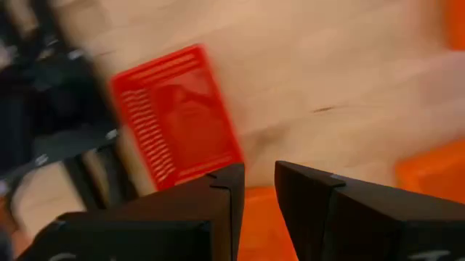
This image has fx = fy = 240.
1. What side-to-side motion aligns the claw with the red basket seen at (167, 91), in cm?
9.8 cm left
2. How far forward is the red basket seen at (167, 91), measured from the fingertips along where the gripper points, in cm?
20.8 cm
